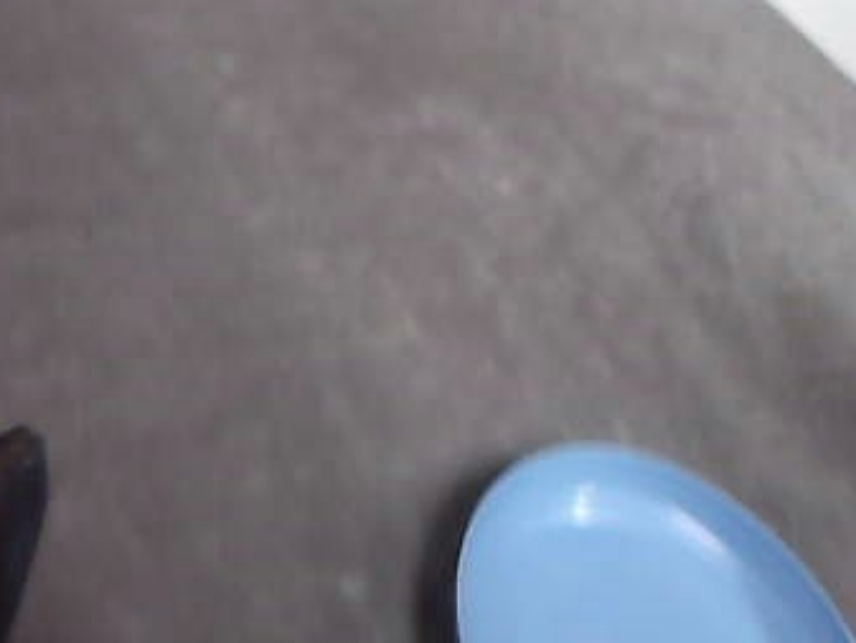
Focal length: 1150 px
Question: Along the tool's pointing axis, how far past the tip is the plate at (661, 634) in centimetres?
Answer: approximately 28.5 cm

Question: sideways + vertical offset from gripper axis to the plate at (661, 634)
(Unit: centimetres)
Answer: right by 7.7 cm / down by 28.0 cm

